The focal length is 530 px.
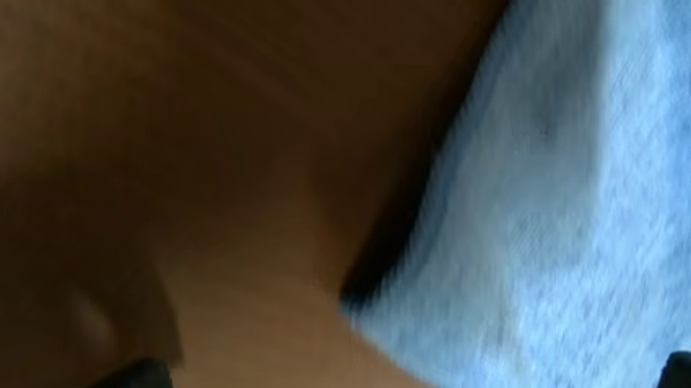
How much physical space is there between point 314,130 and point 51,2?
4.7cm

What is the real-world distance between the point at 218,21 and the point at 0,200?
4.3cm

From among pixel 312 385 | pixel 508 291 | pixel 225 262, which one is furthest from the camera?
pixel 508 291

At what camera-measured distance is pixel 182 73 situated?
9.2 centimetres

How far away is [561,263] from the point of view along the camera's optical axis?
158 mm

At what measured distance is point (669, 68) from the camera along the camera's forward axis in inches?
5.89

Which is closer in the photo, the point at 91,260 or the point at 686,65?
the point at 91,260

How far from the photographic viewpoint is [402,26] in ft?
0.357

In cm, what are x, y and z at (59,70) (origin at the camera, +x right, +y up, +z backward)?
(-4.2, 1.9, -8.4)

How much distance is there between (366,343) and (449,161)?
50mm

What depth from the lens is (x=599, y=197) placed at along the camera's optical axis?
0.513 feet

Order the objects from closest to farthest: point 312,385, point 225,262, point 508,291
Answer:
1. point 225,262
2. point 312,385
3. point 508,291

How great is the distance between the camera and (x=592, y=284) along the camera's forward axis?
17.0cm

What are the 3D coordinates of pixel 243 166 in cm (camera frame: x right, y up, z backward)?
(-1.9, 0.5, -10.2)

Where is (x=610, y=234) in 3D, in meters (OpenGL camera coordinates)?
(0.088, -0.014, -0.166)

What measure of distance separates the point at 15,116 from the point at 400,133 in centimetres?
6.9

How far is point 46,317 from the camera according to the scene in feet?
0.308

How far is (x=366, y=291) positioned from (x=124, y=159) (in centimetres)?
6.1

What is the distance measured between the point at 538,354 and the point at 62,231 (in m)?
0.142

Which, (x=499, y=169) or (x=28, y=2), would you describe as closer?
(x=28, y=2)

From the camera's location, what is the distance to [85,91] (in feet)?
0.283

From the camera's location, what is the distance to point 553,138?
0.138m

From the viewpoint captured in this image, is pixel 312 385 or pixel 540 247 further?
pixel 540 247
